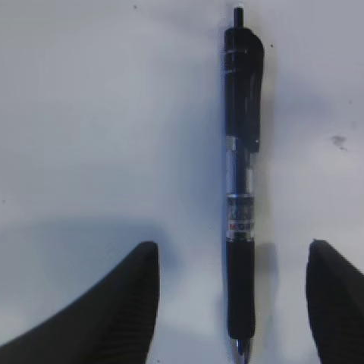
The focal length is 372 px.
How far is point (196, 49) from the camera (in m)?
0.15
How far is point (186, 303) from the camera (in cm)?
15.2
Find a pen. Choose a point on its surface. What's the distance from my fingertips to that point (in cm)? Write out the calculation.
Where the fingertips would meet: pixel (233, 268), depth ≈ 12.0 cm
Pen: pixel (241, 205), depth ≈ 14.2 cm
Forward = object depth - fingertip depth = 14.2 - 12.0 = 2.2 cm
Right of the fingertips ≈ 0.4 cm
Down from the fingertips ≈ -1.8 cm
Straight-line distance = √(forward² + right² + down²) = √(2.2² + 0.4² + (-1.8)²) = 2.9 cm
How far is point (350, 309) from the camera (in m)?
0.08
